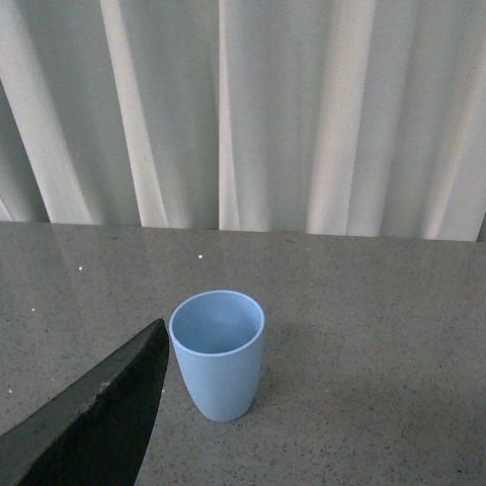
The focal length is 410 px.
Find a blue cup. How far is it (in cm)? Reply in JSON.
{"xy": [217, 366], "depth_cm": 31.4}
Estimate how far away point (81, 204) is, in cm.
67.2
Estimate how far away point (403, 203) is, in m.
0.666
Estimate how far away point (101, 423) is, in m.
0.071
